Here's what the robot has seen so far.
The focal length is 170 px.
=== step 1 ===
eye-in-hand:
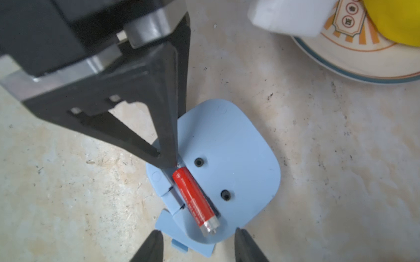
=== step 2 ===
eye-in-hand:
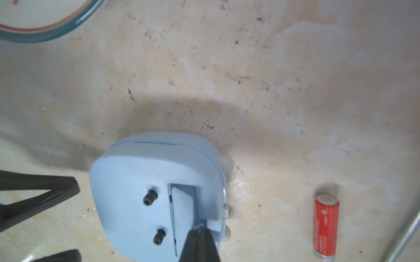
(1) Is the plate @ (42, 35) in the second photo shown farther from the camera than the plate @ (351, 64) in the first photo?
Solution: No.
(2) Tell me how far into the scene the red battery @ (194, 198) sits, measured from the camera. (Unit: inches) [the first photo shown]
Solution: 4.7 inches.
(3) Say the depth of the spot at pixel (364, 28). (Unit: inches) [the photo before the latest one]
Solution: 6.9 inches.
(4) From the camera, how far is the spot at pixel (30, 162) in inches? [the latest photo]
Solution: 6.7 inches.
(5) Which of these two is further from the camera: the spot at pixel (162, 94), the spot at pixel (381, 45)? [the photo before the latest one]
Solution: The spot at pixel (381, 45).
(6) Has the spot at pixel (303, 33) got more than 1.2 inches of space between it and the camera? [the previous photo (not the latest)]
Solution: Yes.
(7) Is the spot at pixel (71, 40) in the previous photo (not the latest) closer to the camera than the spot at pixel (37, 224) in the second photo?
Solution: Yes.
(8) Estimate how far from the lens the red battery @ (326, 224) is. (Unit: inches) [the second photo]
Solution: 4.6 inches.
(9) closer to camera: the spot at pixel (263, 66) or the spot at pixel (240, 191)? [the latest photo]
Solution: The spot at pixel (263, 66).
